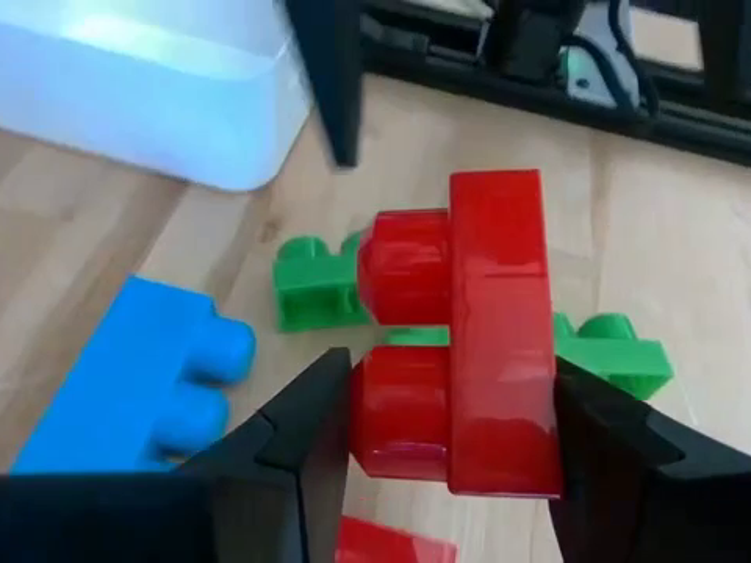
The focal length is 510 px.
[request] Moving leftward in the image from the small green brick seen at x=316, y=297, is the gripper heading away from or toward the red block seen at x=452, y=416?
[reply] Away from
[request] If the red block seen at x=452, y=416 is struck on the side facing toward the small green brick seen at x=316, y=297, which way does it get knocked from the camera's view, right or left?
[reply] Right
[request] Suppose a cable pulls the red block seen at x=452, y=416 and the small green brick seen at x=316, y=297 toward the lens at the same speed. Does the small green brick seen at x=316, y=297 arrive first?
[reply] No
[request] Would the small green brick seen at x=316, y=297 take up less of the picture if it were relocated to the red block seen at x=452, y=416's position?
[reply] No
